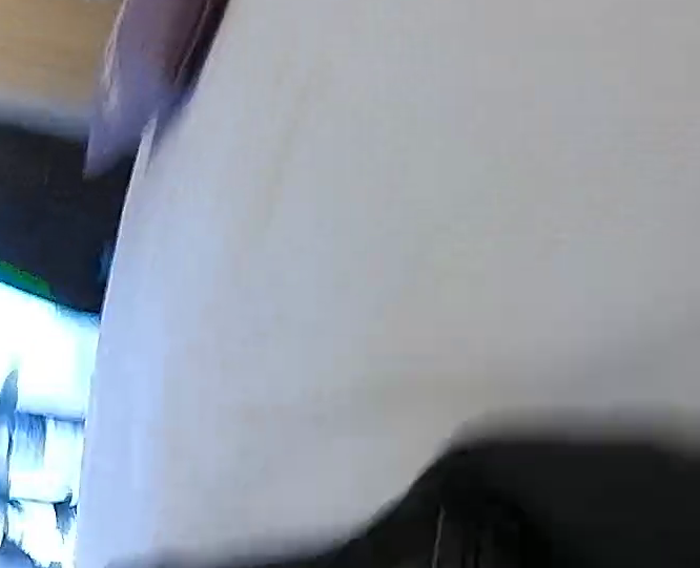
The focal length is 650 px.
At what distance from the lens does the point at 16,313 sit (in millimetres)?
2863

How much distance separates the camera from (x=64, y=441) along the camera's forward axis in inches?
112.07

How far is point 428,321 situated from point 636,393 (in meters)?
0.070

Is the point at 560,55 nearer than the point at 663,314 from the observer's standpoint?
No

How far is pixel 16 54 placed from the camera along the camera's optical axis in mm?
2116

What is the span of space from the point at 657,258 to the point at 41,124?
8.190ft

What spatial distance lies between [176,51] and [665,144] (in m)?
0.751

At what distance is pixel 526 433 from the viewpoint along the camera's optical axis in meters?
0.121

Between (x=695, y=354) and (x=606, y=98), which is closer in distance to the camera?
(x=695, y=354)

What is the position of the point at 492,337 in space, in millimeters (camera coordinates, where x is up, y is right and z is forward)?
(-12, 31, 140)

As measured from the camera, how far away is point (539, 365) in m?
0.124

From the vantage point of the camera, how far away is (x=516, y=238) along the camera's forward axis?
0.140 metres

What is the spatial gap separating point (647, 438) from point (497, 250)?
61 mm

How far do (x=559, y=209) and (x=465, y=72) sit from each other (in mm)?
66

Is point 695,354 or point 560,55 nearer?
point 695,354

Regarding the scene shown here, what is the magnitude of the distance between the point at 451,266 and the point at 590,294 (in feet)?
0.162

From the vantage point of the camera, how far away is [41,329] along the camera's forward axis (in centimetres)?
290.1

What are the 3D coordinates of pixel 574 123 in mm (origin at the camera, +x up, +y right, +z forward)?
(35, 47, 131)

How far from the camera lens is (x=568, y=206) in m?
0.127

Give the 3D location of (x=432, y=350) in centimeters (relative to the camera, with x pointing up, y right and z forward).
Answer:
(-1.6, 2.0, 15.9)

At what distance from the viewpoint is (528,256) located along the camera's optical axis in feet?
0.443
